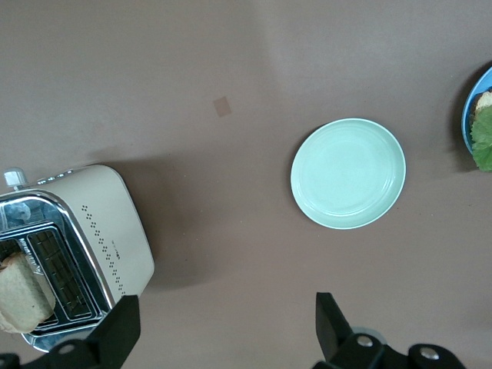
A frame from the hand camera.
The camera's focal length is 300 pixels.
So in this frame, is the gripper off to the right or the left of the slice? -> right
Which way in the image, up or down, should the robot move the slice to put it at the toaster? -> up
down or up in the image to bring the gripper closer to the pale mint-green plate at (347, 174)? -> up
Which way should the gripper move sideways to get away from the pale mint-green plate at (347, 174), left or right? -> left
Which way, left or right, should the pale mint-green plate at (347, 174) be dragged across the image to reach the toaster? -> left
